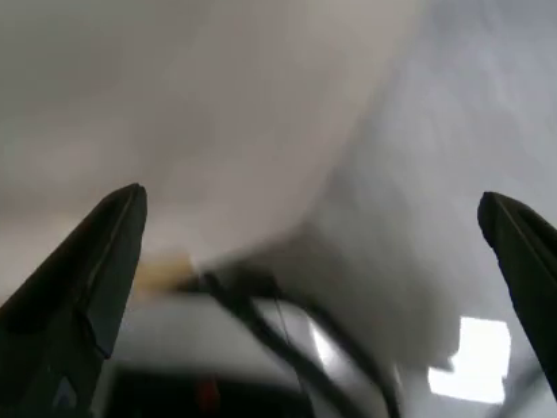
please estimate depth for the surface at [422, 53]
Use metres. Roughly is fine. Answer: Looks like 0.70 metres.
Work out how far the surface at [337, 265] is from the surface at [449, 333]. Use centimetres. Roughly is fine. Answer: Around 21 centimetres, point to point.
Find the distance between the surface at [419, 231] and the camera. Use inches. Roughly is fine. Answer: Close to 28 inches.
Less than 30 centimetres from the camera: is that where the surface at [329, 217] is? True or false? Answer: false
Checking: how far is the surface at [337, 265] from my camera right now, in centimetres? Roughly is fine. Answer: About 74 centimetres from the camera.
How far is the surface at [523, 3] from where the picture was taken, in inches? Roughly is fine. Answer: About 26 inches from the camera.
